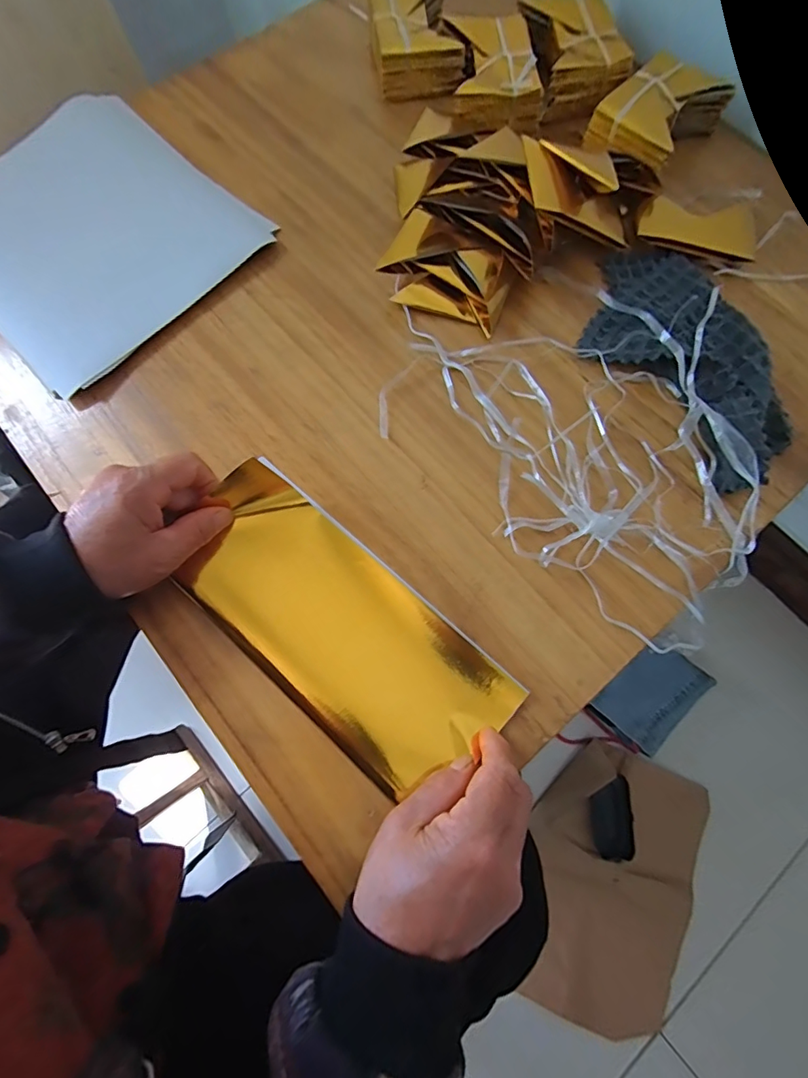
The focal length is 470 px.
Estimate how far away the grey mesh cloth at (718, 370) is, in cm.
35.4
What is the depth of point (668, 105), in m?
0.40
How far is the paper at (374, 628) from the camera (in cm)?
30.3
